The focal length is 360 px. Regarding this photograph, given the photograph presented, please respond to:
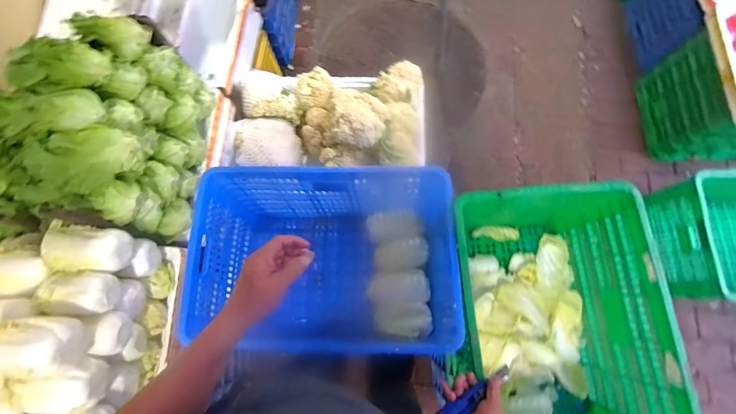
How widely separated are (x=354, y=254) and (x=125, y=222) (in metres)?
0.603

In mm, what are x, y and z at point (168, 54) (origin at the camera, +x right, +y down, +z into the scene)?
(-475, -361, 848)

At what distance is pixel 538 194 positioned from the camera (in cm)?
83.9

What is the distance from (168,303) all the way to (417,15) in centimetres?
166.8

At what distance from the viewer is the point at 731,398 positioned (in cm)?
128.3

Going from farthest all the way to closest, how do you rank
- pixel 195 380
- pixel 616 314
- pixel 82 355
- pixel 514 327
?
pixel 514 327, pixel 616 314, pixel 82 355, pixel 195 380

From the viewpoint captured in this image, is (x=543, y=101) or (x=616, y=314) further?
(x=543, y=101)

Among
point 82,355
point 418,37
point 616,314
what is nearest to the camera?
point 82,355

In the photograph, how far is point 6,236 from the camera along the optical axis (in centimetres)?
79.8

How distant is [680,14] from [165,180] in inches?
73.38

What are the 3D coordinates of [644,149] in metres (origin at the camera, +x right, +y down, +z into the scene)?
(1.199, -0.249, 1.545)

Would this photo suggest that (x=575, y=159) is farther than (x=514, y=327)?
Yes

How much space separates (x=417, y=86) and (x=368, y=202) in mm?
462

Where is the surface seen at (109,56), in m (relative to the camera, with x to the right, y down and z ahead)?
(-0.558, -0.324, 0.769)

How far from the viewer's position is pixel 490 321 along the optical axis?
3.293 feet

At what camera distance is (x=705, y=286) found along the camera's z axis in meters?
1.123

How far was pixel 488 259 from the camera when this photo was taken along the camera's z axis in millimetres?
1094

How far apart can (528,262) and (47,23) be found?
159.2cm

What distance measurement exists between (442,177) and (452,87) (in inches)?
41.09

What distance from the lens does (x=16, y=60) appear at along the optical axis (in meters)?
0.779

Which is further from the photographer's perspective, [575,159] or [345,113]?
[575,159]

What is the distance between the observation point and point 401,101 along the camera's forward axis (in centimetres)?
116.6

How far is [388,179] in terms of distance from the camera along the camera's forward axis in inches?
35.52
